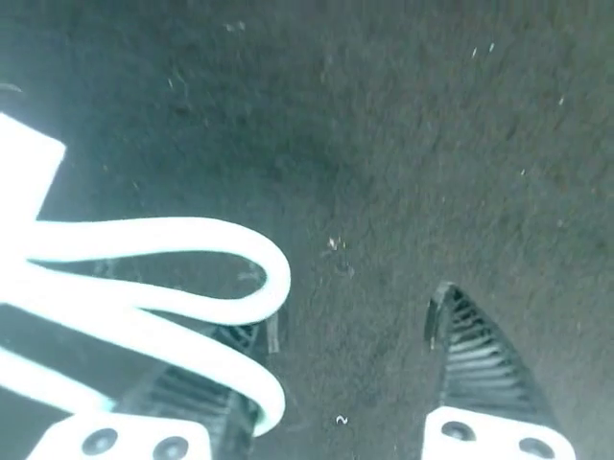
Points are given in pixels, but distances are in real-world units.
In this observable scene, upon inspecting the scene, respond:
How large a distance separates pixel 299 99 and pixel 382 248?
0.072m

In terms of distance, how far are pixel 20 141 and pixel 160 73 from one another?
0.068 meters

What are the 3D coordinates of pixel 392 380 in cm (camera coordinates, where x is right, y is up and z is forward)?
(3.9, -6.9, 19.1)

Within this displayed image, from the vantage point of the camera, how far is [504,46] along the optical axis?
0.175 m

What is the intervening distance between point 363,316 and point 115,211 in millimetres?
117

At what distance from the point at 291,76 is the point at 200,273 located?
0.093 metres

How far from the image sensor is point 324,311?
190 mm

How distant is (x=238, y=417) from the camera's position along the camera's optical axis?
0.086m

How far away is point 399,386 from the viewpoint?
0.191m

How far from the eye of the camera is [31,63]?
7.21 inches

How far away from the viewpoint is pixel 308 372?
0.633 feet

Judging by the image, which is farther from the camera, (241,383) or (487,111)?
(487,111)

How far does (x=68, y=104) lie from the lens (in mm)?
185

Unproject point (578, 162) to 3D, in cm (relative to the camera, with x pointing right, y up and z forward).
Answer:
(11.2, 2.5, 17.8)

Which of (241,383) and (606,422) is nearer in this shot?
(241,383)

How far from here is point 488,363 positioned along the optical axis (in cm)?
9.3

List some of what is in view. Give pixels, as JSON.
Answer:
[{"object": "cord", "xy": [145, 241]}]
